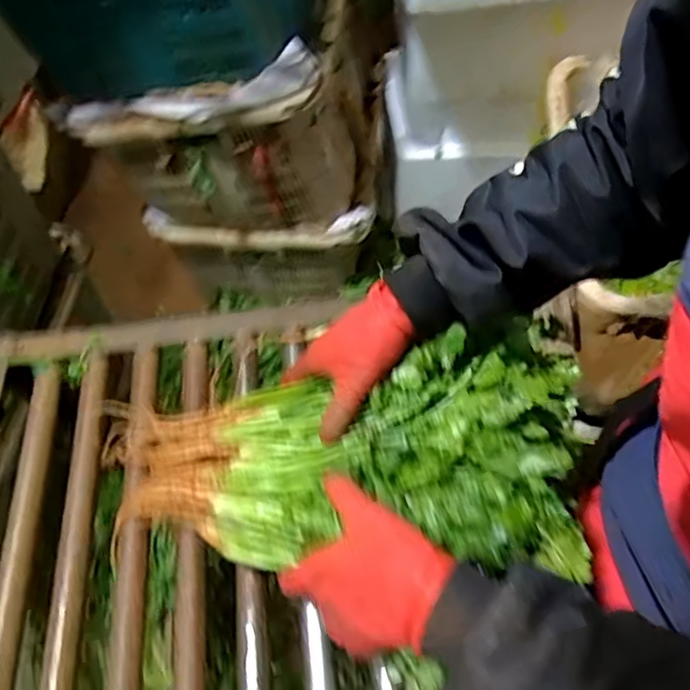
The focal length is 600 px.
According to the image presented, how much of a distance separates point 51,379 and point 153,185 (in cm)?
66.5

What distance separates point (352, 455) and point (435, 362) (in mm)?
89

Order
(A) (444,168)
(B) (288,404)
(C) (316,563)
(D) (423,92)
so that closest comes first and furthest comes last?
(C) (316,563)
(B) (288,404)
(D) (423,92)
(A) (444,168)

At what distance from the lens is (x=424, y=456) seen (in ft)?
1.344

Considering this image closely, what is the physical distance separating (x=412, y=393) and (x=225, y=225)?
2.970 ft

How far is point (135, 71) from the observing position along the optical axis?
980 mm

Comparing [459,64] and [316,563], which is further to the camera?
[459,64]

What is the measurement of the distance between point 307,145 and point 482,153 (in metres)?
0.423

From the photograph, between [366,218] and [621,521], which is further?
[366,218]

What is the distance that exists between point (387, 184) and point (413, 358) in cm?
95.3

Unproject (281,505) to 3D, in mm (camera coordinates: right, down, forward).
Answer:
(-44, 112, 418)

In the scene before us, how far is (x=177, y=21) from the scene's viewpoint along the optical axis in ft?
2.796

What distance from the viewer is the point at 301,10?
3.289 feet

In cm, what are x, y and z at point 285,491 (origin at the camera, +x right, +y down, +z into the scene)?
(-4.3, 10.5, 43.0)

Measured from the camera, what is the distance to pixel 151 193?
114.4 cm

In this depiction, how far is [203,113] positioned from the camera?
3.158ft

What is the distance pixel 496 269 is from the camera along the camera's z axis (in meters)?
0.390

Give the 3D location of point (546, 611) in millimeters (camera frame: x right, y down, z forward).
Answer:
(100, 132, 297)

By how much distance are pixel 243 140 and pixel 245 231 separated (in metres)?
0.198

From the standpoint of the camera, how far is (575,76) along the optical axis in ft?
2.804

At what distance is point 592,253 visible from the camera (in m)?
0.390

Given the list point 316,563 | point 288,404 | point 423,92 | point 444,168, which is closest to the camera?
point 316,563
